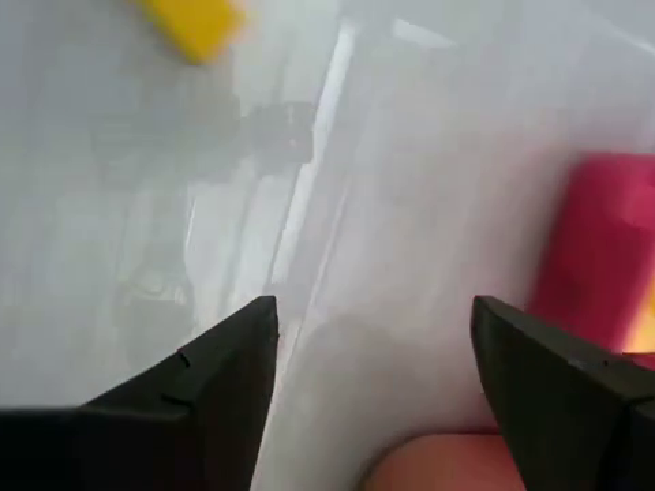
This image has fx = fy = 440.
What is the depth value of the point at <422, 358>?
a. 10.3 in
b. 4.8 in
a
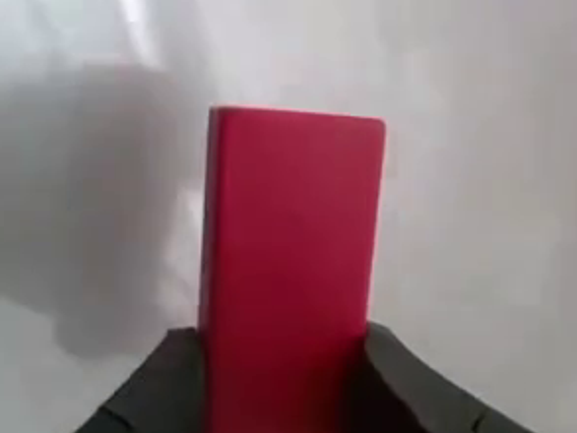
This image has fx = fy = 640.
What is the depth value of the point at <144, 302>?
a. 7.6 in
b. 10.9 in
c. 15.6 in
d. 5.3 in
d
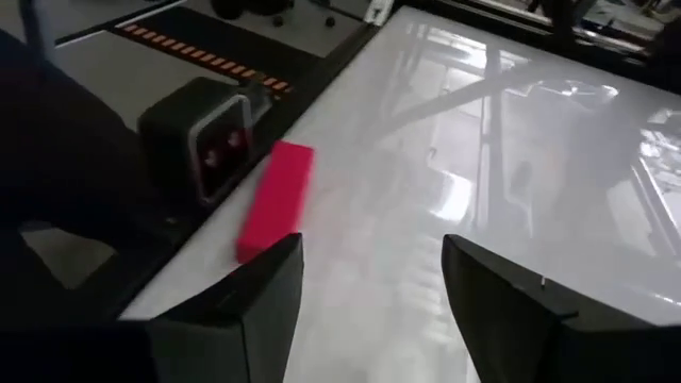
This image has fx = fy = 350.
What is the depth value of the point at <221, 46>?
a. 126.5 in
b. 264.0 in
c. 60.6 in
c
